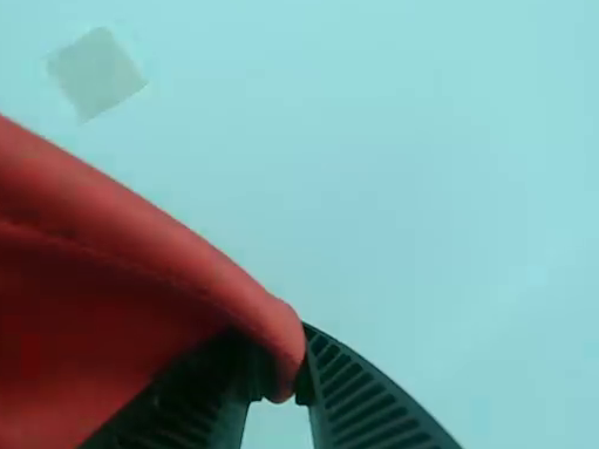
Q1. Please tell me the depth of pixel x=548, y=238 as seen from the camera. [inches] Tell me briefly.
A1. Around 15.9 inches.

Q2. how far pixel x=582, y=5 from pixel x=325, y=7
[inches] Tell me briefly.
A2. Straight line: 7.8 inches.

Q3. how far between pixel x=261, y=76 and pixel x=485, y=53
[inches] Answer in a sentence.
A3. I'd say 6.7 inches.

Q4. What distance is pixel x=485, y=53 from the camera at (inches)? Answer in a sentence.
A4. It's 15.6 inches away.

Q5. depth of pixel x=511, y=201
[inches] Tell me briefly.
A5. Approximately 15.8 inches.

